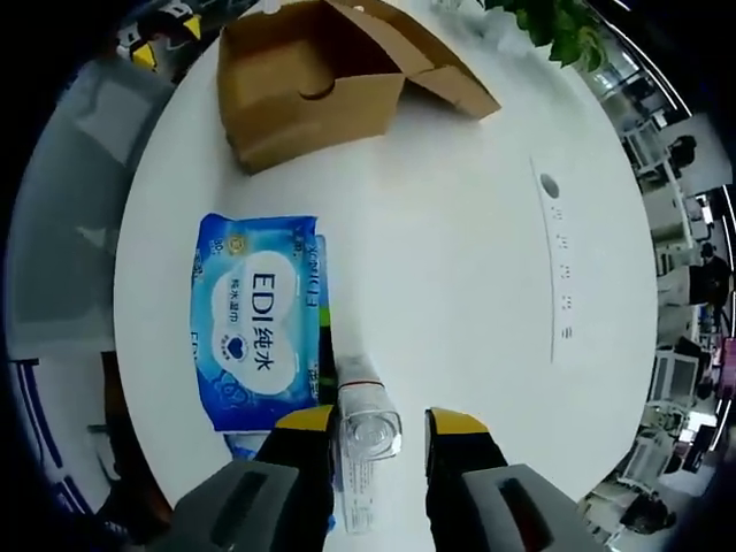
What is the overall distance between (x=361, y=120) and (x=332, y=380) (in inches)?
9.63

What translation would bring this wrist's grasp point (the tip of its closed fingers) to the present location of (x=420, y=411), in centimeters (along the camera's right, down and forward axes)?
(2.9, 6.0, 9.3)

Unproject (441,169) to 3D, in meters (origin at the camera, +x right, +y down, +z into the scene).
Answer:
(0.068, -0.138, 0.236)

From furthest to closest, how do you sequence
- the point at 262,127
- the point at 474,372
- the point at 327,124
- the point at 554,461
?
the point at 554,461, the point at 474,372, the point at 327,124, the point at 262,127

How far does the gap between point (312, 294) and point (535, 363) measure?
26.7 cm

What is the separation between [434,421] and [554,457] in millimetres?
382

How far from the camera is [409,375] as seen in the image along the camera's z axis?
0.220m

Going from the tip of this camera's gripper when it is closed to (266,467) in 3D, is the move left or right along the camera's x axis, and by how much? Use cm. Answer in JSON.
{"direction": "left", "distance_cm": 4.7}

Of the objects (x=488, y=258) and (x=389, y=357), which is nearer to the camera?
(x=389, y=357)

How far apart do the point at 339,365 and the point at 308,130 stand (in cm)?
21.5

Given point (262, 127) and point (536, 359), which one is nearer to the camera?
point (262, 127)

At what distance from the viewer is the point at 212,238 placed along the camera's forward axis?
157 mm

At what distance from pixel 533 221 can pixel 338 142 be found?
25.0 cm

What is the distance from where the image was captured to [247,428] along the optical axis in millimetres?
154

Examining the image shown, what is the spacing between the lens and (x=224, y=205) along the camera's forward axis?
0.196 metres

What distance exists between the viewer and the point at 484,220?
24.2 cm

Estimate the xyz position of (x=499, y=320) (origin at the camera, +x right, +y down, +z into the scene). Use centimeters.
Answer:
(13.0, 2.7, 24.0)

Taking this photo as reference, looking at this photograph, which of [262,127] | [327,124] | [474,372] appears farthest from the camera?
[474,372]

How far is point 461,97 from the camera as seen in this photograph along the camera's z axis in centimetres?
17.9

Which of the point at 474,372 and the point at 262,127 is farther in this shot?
the point at 474,372

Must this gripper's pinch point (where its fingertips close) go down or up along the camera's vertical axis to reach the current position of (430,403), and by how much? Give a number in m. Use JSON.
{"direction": "down", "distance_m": 0.052}

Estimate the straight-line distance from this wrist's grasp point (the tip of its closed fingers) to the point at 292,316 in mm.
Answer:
96

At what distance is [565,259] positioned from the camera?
26.5 cm

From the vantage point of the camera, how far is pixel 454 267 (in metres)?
0.233

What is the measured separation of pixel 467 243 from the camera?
0.776ft

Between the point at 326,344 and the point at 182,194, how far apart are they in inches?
9.09

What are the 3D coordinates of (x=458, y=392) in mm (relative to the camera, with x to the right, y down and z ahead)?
(82, 101, 228)
